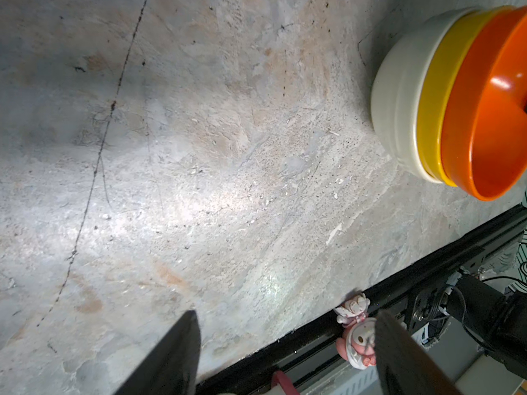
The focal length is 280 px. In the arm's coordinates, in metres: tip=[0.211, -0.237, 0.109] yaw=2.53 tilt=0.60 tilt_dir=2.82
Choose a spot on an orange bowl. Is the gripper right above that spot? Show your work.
Orange bowl: at (502, 98)
Going straight down, the gripper lands at: (192, 205)
Gap right in the picture ≈ 0.212 m
Gap up in the picture ≈ 0.055 m
Picture right, in the arm's axes = (cos(yaw), sin(yaw)) = (cos(2.53), sin(2.53)) = (-0.819, 0.574)
Picture up, in the arm's axes = (-sin(yaw), cos(yaw)) = (-0.574, -0.819)
Move = gap right × picture right + gap up × picture up = 0.212 × (-0.819, 0.574) + 0.055 × (-0.574, -0.819) = (-0.205, 0.077) m
Goal = tip + move = (0.211, -0.237) + (-0.205, 0.077) = (0.006, -0.160) m
Length of the move = √((-0.205)² + 0.077²) = 0.219 m
Lined up (within 0.02 m)? 0.219 ≥ 0.02, so no
